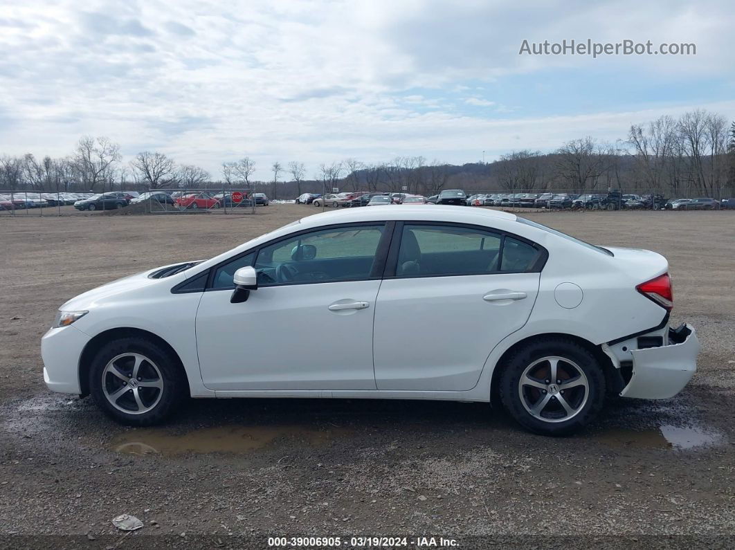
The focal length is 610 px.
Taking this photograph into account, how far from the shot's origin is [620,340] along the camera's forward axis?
425 centimetres

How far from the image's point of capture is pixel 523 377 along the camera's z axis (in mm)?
4324

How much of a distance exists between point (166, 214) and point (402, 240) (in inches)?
1693

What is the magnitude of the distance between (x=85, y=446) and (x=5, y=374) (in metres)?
2.30

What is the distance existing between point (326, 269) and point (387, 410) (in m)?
1.30

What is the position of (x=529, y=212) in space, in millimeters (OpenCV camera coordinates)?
(13895, -5415, 52656)

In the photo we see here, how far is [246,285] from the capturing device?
4301 mm

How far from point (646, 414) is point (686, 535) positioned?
1822 mm

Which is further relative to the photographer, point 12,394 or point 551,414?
point 12,394

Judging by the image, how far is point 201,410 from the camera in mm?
5074

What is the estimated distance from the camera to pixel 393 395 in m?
4.48

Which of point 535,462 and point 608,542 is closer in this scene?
point 608,542

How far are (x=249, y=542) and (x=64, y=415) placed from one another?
105 inches

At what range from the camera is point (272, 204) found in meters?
77.0

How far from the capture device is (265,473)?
3.93 m

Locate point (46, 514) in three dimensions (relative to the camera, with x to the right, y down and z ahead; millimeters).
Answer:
(-1825, 1359, 3477)

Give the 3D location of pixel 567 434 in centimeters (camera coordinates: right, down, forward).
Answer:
(143, 113, 436)

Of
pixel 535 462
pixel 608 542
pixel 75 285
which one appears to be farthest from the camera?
pixel 75 285

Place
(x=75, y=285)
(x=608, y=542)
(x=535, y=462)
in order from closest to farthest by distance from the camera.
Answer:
(x=608, y=542) < (x=535, y=462) < (x=75, y=285)

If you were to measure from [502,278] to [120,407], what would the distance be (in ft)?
9.96

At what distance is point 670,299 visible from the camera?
438 cm

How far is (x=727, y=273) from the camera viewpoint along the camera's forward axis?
1262 cm

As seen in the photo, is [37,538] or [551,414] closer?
[37,538]
